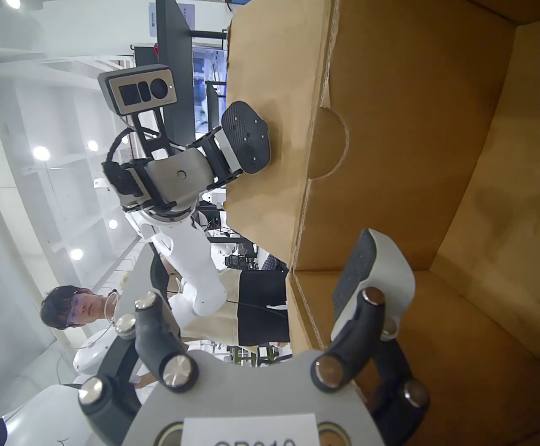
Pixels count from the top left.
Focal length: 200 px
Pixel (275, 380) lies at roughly 0.055 m from the camera.
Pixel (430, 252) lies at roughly 0.201 m from the camera.
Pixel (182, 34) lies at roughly 0.642 m from the camera.
